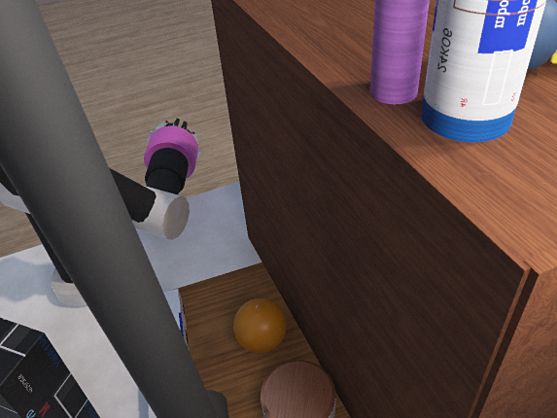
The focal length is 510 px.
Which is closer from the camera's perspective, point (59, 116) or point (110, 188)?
point (59, 116)

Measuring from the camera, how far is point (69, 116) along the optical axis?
21.7 centimetres

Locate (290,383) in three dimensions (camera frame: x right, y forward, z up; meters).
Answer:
(0.013, 0.585, -0.199)

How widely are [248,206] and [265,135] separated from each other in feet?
0.703

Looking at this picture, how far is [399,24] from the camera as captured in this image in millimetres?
296

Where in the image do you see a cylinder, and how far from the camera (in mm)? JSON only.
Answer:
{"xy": [399, 33], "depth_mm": 299}

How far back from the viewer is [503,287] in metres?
0.243

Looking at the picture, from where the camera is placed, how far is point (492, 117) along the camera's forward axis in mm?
284

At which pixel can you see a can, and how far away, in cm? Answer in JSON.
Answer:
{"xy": [298, 400], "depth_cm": 57.0}

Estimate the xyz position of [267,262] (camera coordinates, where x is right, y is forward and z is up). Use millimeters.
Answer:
(-15, 733, -77)

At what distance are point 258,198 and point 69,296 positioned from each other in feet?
0.986

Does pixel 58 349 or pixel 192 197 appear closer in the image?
pixel 58 349

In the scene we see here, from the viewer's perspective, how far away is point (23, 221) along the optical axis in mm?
1861

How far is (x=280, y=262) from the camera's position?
0.659 meters

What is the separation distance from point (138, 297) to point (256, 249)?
491mm

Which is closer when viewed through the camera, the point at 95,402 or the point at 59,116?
the point at 59,116

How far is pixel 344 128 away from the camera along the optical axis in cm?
34.9

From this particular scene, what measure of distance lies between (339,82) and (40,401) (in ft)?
1.309

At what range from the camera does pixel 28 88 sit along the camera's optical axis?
0.198 m
